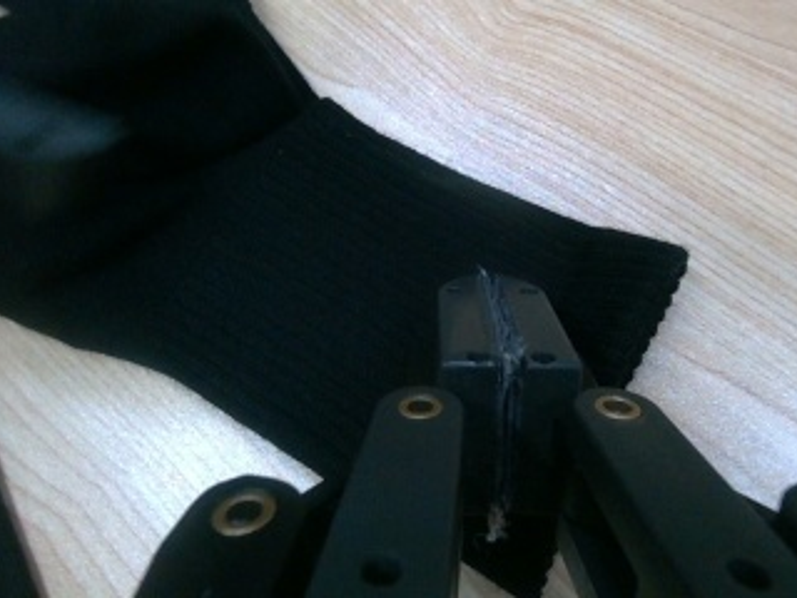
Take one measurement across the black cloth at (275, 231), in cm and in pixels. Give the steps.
Real size ≈ 7.2 cm
Edge pixels: (195, 391), (337, 108)
Size in pixels = sqrt((337 - 195)^2 + (391 - 108)^2) = 317 px
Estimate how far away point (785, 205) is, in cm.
12.2
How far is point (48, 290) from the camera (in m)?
0.11
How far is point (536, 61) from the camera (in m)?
0.14
